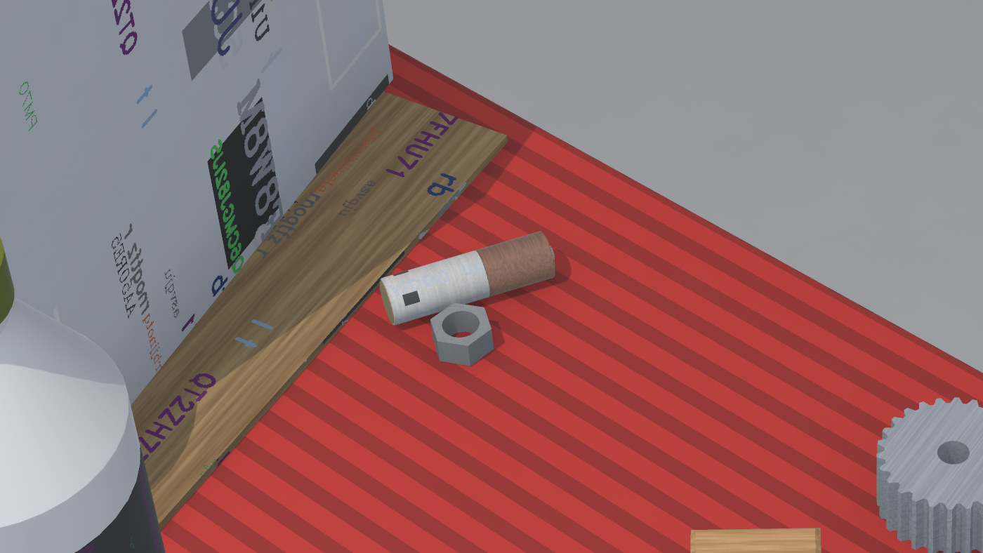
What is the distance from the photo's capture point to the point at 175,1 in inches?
35.17

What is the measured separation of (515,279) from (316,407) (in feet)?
0.23

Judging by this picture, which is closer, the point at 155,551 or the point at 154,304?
the point at 155,551

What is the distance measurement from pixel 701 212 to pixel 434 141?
3.586 feet

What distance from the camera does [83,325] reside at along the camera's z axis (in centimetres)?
89.7

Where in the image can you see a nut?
(458, 323)

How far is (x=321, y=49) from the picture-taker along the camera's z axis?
978 mm

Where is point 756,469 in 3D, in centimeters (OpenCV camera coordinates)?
(7.3, 5.3, 90.0)

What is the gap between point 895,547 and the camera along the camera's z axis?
876 mm

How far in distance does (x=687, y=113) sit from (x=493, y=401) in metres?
1.25

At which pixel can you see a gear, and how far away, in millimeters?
(934, 476), 867 millimeters

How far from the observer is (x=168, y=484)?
35.87 inches

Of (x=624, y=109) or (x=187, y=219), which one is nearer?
(x=187, y=219)

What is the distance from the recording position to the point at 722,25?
222.1cm

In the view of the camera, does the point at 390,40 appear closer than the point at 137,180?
No

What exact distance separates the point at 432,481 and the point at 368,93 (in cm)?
15.8

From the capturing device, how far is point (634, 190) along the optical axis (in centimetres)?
98.6

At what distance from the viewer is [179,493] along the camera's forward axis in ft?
2.98

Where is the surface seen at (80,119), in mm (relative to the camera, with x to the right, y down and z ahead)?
(-109, -42, 866)
